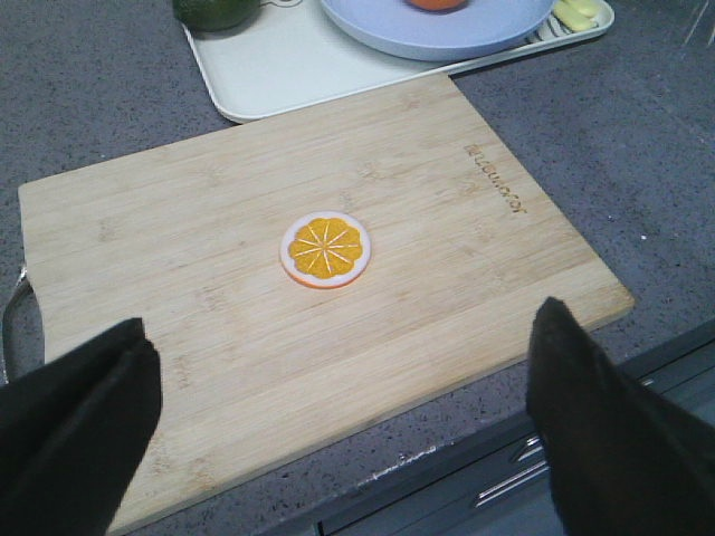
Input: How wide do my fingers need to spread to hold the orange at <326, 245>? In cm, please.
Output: 6 centimetres
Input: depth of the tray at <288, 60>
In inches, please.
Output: 19 inches
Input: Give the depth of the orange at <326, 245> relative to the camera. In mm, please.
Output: 341 millimetres
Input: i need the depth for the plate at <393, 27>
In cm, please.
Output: 51 centimetres
